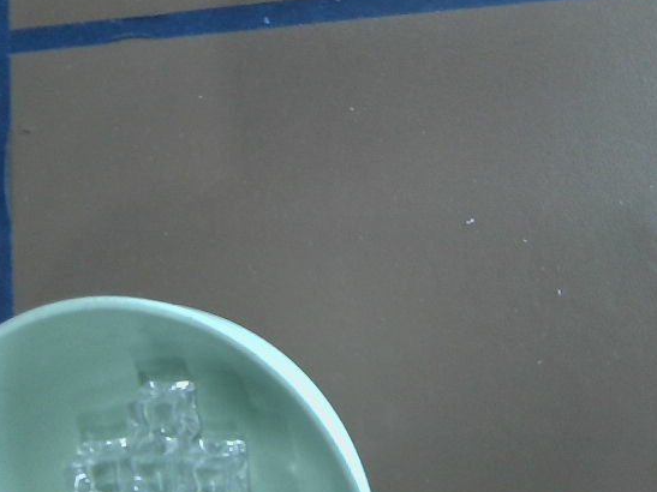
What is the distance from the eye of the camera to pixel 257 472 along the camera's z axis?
0.198 m

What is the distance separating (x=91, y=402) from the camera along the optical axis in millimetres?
193

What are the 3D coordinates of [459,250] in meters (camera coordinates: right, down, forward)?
(0.048, 0.002, 0.203)

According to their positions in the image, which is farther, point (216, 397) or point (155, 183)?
point (155, 183)

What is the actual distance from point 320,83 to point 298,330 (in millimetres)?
94

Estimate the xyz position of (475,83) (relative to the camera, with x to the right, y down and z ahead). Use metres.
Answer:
(0.054, -0.060, 0.202)

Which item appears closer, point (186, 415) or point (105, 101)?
point (186, 415)

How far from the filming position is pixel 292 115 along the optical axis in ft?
0.692

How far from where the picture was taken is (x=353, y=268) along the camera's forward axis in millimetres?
208

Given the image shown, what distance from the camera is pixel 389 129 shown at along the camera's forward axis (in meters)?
0.206

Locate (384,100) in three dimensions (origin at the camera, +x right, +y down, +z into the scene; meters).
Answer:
(0.021, -0.054, 0.207)

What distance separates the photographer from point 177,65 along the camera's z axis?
0.217m

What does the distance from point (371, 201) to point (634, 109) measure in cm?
9.8

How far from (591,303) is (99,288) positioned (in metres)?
0.186

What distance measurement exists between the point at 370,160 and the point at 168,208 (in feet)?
0.265

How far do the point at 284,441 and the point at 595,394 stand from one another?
0.111 metres

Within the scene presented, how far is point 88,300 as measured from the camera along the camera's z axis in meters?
0.189

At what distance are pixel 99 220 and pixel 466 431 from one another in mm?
163

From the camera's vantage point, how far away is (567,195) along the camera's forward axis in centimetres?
19.9

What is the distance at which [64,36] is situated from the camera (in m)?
0.223
